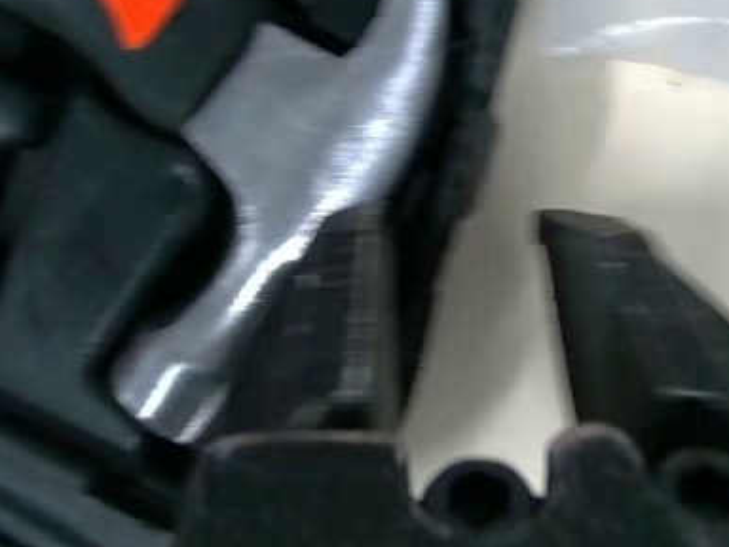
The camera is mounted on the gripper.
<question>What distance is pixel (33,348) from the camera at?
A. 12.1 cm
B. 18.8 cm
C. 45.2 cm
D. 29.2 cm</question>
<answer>A.</answer>
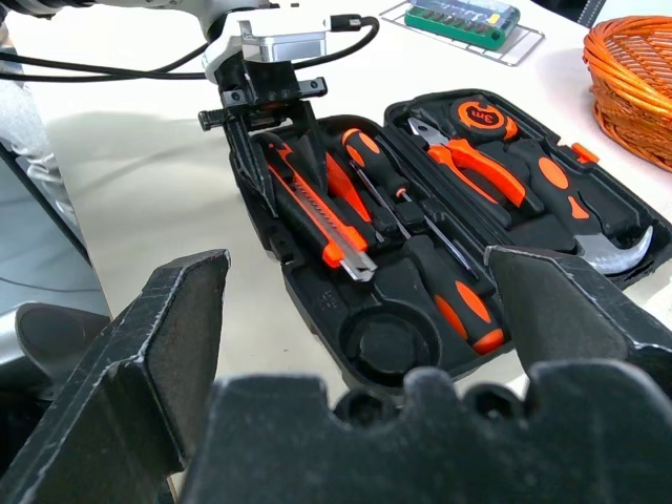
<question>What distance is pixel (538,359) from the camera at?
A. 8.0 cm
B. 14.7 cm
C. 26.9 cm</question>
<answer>A.</answer>
